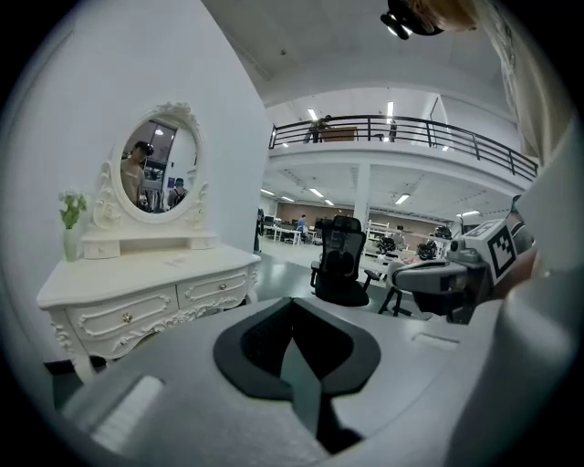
What distance separates pixel x=208, y=266 from the camera?
Answer: Around 57.1 centimeters.
Please report the distance between the lens and pixel x=387, y=128.
Answer: Around 249.0 centimeters.
Pixel x=387, y=128 to pixel x=215, y=196, how far?
Answer: Around 400.2 centimeters.
Would you say pixel x=203, y=293 lies more than 110 centimeters from where the camera is?
Answer: No.
